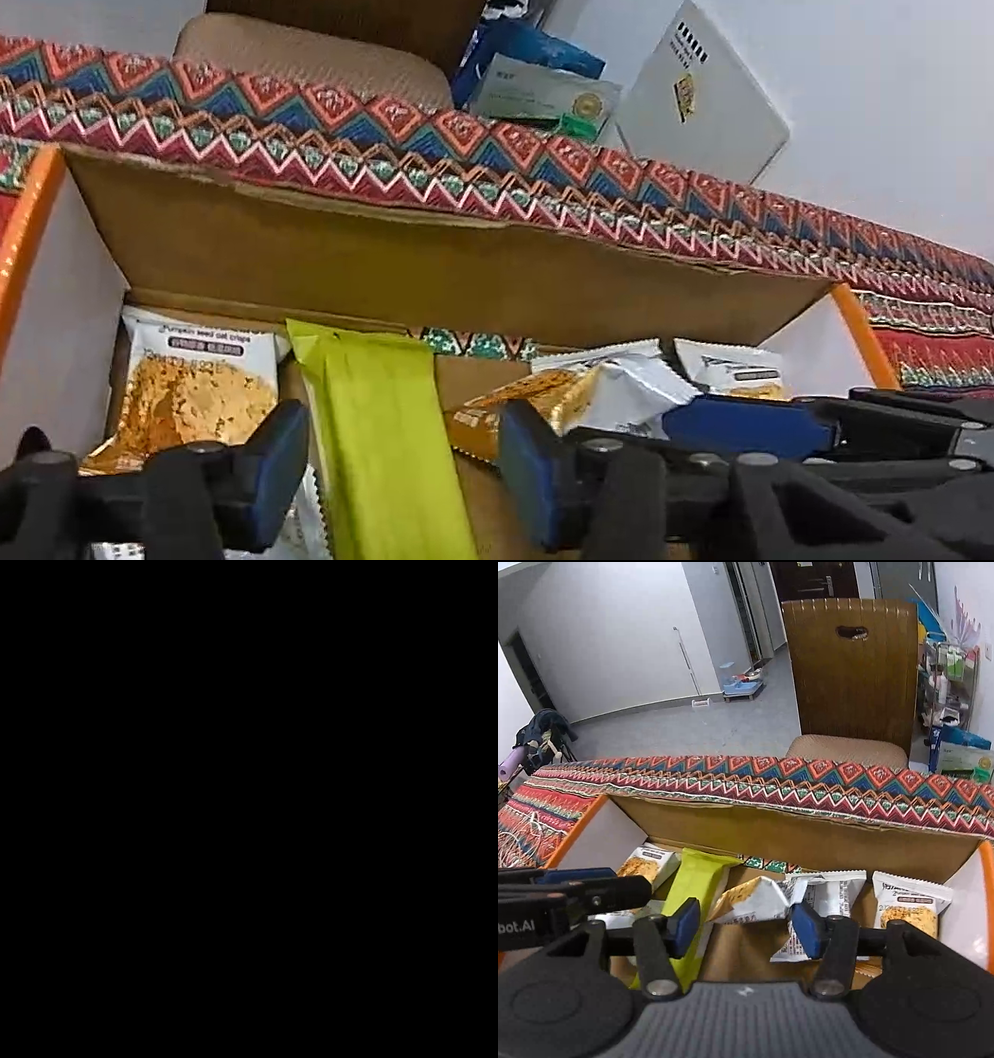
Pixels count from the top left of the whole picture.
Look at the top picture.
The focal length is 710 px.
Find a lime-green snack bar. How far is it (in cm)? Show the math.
Pixel: (393, 465)
Edges: (321, 480), (452, 450)
Span in the image = sqrt((452 - 321)^2 + (480 - 450)^2) = 134 px
Real span: about 4.2 cm
Distance from the camera = focal length * real span / span in the image = 710 * 4.2 / 134 = 22.3 cm
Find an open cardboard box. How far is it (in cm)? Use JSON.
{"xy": [440, 265], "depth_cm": 24.5}
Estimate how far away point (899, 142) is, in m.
0.760
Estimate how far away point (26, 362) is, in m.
0.160
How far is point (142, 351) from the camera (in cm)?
21.3
